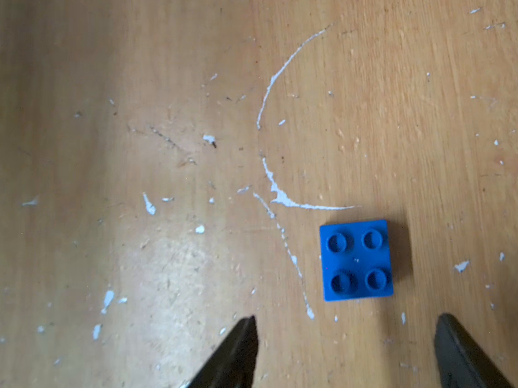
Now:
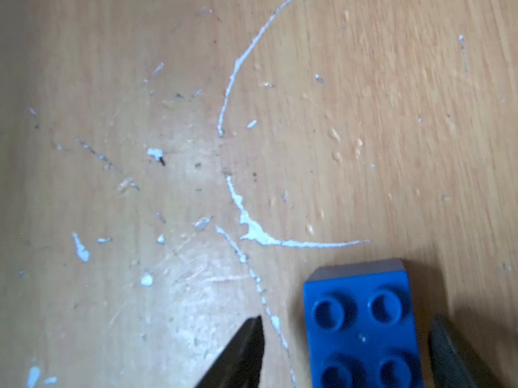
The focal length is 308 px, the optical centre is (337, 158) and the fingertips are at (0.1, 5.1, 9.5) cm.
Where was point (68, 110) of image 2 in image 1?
[141, 103]
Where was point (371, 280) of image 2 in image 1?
[363, 224]
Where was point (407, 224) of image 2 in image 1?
[386, 195]
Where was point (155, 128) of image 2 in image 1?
[209, 120]
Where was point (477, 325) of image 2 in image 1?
[429, 262]
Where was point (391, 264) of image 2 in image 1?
[376, 218]
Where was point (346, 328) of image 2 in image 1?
[347, 252]
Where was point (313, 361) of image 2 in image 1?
[324, 275]
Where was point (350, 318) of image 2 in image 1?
[350, 246]
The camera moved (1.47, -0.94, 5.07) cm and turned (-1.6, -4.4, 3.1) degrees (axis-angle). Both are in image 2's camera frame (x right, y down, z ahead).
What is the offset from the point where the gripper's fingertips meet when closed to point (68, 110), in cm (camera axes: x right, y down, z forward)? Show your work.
Match in image 1: (141, 103)
Lens distortion: small
Corrected for the turn = (141, 103) rotated by (1.6, 4.4, -3.1) degrees = (169, 106)
Parallax in x = 169 - 68 = 101 px
Pixels from centre = 169 - 337 = -168 px
Depth = (focal length * move right - pixels from centre * move ahead) / parallax = (308 * 1.47 - (-168) * 5.07) / 101 = (452.76 - (-851.76)) / 101 = 1304.52 / 101 = 12.9 cm
Right of the camera ≈ -11.3 cm
Down from the camera ≈ -1.8 cm
From the fingertips = (right, down, depth) - fingertips = (-11.3, -1.8, 12.9) - (0.1, 5.1, 9.5) = (-11.4, -6.9, 3.4) cm
If I closed now, would that point be between the fingertips? no
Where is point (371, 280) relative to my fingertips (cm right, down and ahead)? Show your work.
Match in image 1: (363, 224)
Lens distortion: small
Corrected for the turn = (363, 224) rotated by (1.6, 4.4, -3.1) degrees = (390, 214)
Parallax in y = 214 - 280 = -66 px
Pixels from centre = 214 - 158 = 56 px
Depth = (focal length * move down - pixels from centre * move ahead) / parallax = (308 * (-0.94) - 56 * 5.07) / (-66) = (-289.52 - 283.92) / (-66) = -573.44 / (-66) = 8.7 cm
Right of the camera ≈ 0.9 cm
Down from the camera ≈ 3.2 cm
From the fingertips = (right, down, depth) - fingertips = (0.9, 3.2, 8.7) - (0.1, 5.1, 9.5) = (0.8, -1.9, -0.8) cm
If I closed now, would that point be between the fingertips? no
